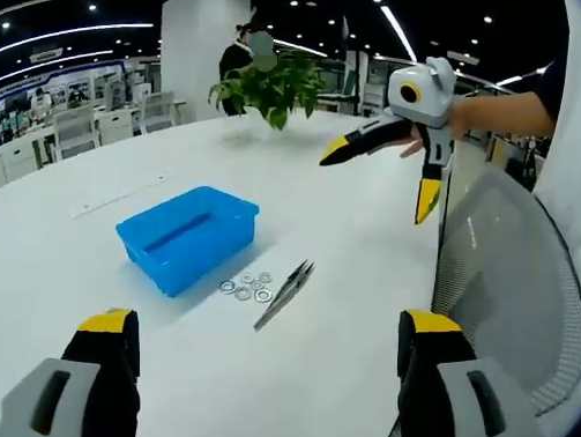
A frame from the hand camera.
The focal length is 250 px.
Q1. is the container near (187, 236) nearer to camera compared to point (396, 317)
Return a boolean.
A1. false

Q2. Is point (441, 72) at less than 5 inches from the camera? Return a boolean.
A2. false

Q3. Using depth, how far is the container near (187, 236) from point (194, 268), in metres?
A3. 0.096 metres

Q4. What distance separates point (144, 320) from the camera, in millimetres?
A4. 209 millimetres

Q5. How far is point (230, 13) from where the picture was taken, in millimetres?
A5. 2605 millimetres

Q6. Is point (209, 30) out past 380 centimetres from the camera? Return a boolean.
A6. false

